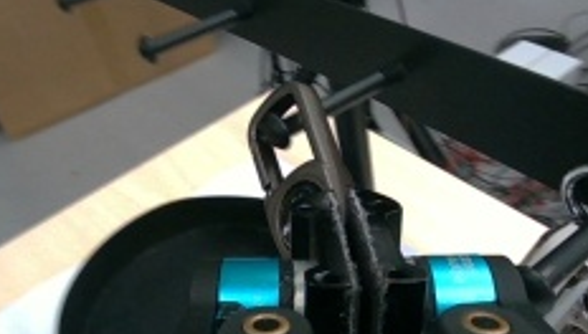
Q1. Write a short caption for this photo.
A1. A robot gripper holds a dark metal clip up to a peg on a black bar.

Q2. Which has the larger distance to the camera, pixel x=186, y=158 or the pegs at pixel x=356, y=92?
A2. Pixel x=186, y=158.

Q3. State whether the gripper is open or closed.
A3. Closed on the clip

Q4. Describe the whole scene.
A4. A black gripper with bright blue cylindrical parts holds a dark metal carabiner-like clip near a black bar with pegs sticking out of it. Below is a pale wooden tabletop with a round black object on it. A brown cardboard-like box, a grey floor and some tangled cables are visible in the background.

